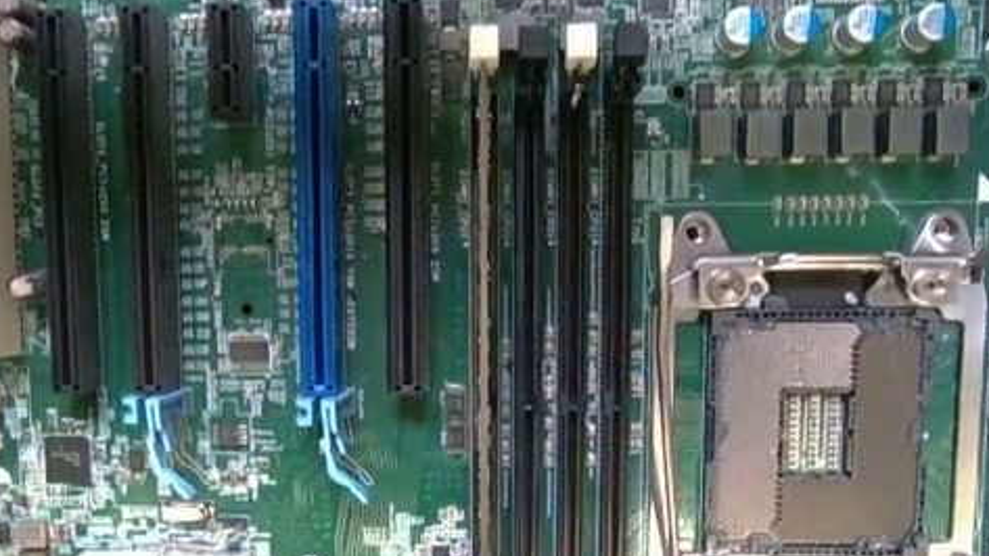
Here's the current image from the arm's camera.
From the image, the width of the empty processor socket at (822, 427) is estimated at 4.9 cm.
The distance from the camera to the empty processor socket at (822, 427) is 19.3 cm.
